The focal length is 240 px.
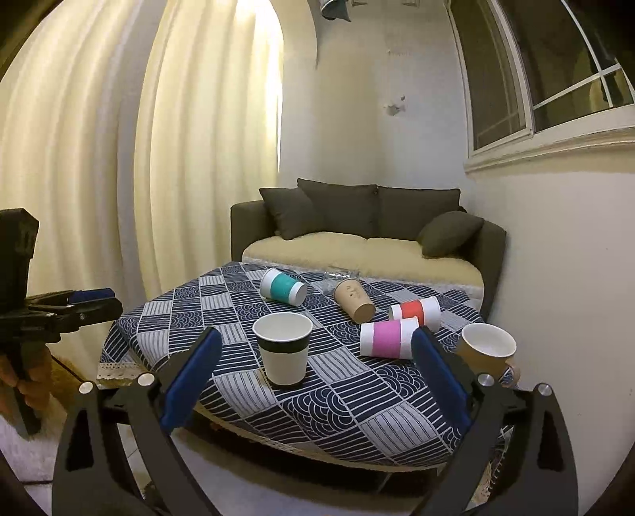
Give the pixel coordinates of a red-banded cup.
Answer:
(416, 312)

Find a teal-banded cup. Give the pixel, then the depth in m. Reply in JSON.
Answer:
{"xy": [283, 286], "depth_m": 0.538}

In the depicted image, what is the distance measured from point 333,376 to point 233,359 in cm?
15.9

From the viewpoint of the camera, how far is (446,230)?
101.9 centimetres

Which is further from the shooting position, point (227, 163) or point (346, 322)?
point (227, 163)

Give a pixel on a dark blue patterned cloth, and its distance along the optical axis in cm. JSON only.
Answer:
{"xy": [357, 401], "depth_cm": 27.8}

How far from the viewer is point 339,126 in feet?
5.054

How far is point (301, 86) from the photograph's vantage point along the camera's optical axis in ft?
5.025

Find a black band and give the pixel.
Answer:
(283, 348)

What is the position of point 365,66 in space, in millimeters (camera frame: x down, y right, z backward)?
(-1451, 373, -1327)

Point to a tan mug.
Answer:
(485, 346)

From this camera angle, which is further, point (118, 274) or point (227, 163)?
point (227, 163)

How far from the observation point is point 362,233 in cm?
151.0

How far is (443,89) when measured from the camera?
3.929 feet

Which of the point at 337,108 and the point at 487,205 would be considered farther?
the point at 337,108

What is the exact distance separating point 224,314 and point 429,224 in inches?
44.35

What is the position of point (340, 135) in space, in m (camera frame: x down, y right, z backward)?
(-0.913, 0.183, -1.559)

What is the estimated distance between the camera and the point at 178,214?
105.9cm

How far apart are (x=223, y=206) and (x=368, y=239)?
0.895 meters

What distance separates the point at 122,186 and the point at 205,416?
82.4 centimetres

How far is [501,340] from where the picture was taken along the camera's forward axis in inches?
11.41

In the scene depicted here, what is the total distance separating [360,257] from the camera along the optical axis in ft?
3.553

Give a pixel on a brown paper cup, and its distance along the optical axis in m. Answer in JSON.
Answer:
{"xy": [354, 300], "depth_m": 0.480}
